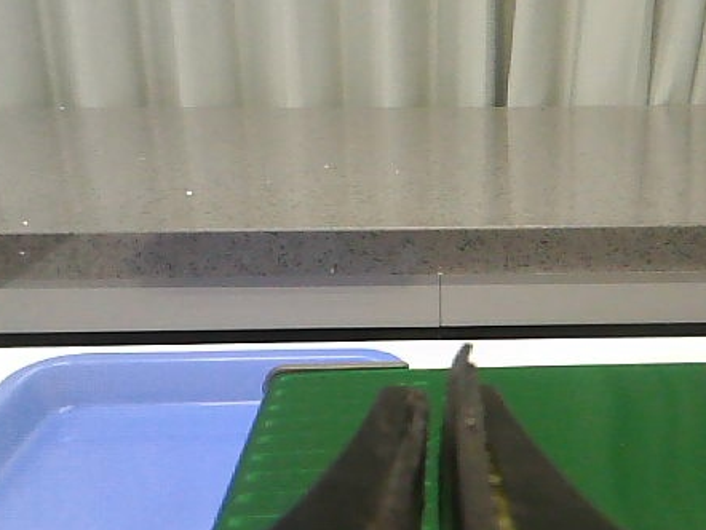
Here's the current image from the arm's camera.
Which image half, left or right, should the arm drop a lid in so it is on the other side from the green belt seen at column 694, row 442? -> left
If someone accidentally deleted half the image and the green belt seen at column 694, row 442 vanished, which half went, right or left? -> right
